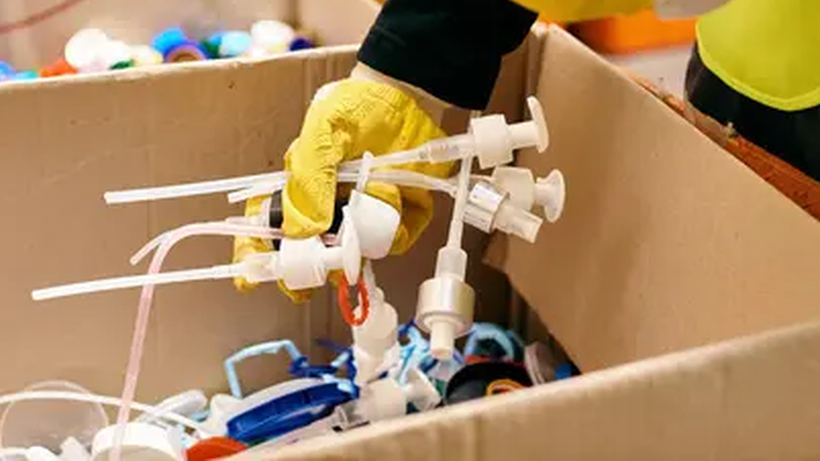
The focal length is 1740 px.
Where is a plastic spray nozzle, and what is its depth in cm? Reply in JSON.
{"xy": [349, 172], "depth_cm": 95.7}
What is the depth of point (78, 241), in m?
1.098
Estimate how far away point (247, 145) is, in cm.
112.0
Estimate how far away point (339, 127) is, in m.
0.965
